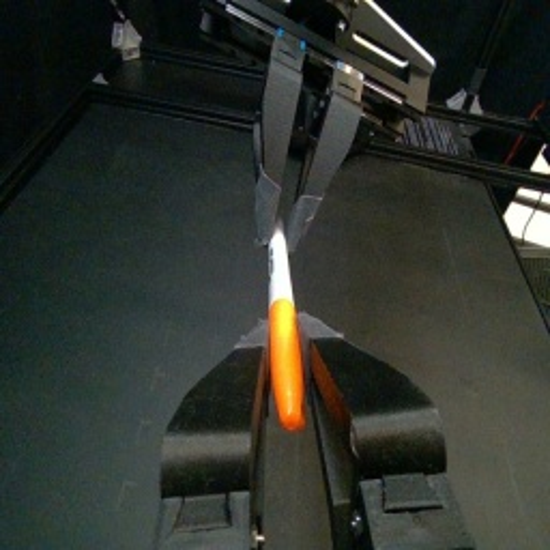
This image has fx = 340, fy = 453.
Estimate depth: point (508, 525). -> ~308 millimeters
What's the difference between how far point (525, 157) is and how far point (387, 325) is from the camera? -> ~412 millimeters
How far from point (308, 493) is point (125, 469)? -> ~164 millimeters
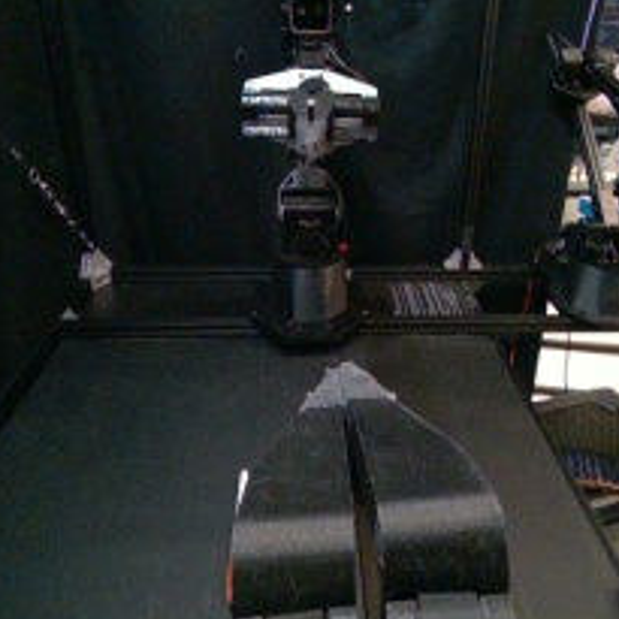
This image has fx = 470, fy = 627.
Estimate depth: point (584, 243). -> ~824 millimeters
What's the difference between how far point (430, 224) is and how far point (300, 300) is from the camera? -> ~167 millimeters
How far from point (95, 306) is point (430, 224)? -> ~660 millimeters
